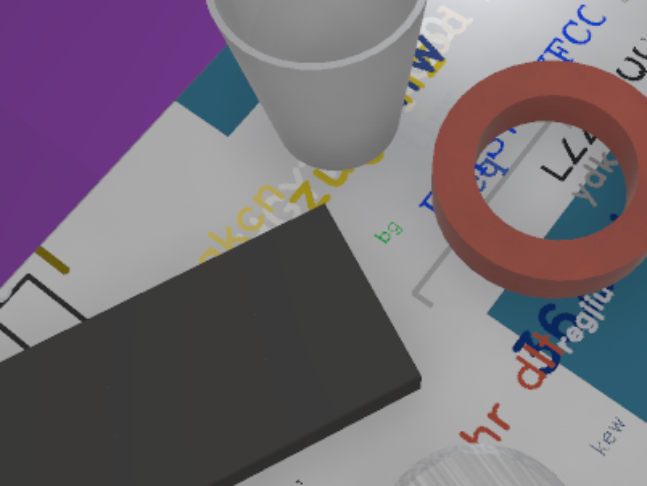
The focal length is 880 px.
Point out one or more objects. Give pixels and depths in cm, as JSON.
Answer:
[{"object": "cup", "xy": [322, 7], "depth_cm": 43.5}, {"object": "box", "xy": [164, 401], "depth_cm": 38.2}]

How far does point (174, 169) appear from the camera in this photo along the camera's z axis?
0.455m

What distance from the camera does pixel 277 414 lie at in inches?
14.78

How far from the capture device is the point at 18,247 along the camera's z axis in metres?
1.280

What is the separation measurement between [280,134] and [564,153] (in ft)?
0.463

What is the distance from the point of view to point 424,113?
0.455 m

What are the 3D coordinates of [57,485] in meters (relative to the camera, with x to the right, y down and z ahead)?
(-0.113, 0.103, 0.372)

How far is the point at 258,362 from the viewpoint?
1.265ft

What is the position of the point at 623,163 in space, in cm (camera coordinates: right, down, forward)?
(14.7, -3.9, 42.8)

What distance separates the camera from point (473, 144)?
418 millimetres

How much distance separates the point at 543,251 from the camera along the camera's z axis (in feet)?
1.292

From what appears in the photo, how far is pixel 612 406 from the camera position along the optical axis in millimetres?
387
